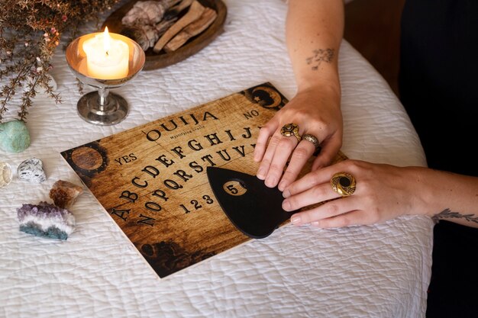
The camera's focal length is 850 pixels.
the dried palo santo stick located at [192, 30] real-world length: 0.104 meters
length of the raw mineral specimen located at [46, 220]: 0.075 meters
the silver candlestick holder located at [103, 97] length: 0.136 meters
